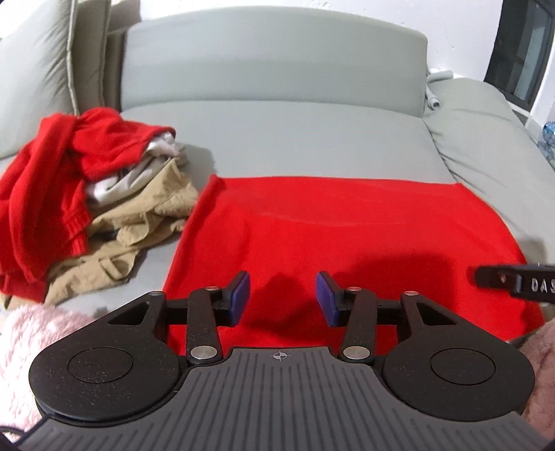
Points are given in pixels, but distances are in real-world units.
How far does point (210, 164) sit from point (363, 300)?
1.128 ft

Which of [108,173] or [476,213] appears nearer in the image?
[108,173]

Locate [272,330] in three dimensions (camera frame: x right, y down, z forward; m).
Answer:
(-0.007, 0.077, 0.172)

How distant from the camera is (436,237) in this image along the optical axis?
24.4 cm

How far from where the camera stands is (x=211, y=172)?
367 millimetres

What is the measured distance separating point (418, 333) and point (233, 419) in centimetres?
5.9

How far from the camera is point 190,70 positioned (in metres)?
0.571

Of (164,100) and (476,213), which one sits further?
(164,100)

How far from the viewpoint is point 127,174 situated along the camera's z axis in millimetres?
226

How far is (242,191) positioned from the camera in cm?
28.0

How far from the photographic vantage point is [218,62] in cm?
56.2

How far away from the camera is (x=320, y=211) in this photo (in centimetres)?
26.8

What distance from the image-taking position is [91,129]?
0.208 metres

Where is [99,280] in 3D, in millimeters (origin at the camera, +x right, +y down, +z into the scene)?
(-162, 51, 182)

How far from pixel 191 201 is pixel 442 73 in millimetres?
818

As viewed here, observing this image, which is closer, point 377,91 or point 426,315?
point 426,315

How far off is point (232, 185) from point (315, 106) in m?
0.371

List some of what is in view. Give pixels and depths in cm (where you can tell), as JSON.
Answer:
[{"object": "grey sofa", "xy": [278, 139], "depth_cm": 44.1}, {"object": "crumpled red garment", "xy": [45, 180]}, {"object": "tan garment", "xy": [146, 215], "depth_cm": 21.1}, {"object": "red cloth", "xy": [330, 229], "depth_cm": 24.6}]
